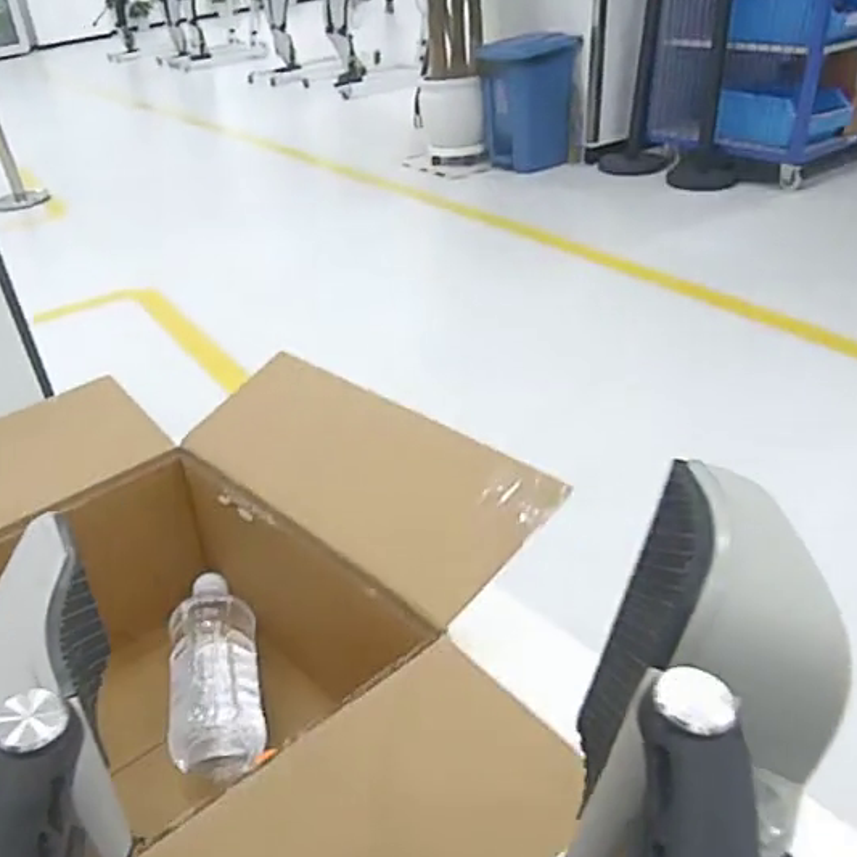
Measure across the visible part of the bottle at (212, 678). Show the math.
Real size ≈ 6.4 cm
Edge pixels: (169, 678), (259, 678)
Size in pixels = 259 - 169 = 90 px
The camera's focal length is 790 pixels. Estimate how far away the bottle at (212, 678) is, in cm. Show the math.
Distance from the camera = focal length · real size / size in pixels = 790 · 6.4 / 90 = 56.2 cm
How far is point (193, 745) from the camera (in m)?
0.526
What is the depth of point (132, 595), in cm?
64.9
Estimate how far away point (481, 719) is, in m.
0.391
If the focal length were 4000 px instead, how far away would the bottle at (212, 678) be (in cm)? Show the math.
Distance from the camera = focal length · real size / size in pixels = 4000 · 6.4 / 90 = 284.4 cm
